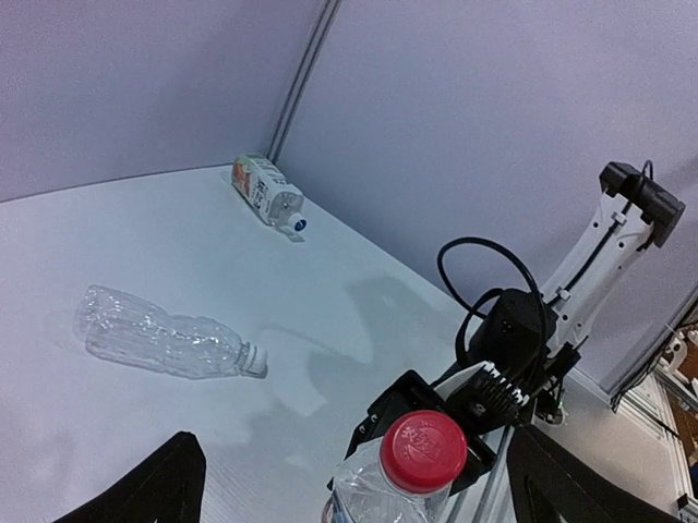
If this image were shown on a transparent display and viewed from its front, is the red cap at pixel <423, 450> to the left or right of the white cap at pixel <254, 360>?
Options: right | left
right
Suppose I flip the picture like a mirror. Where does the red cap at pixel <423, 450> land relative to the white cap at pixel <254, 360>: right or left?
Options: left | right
left
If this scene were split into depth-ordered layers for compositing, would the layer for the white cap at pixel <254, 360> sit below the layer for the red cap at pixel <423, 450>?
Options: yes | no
yes
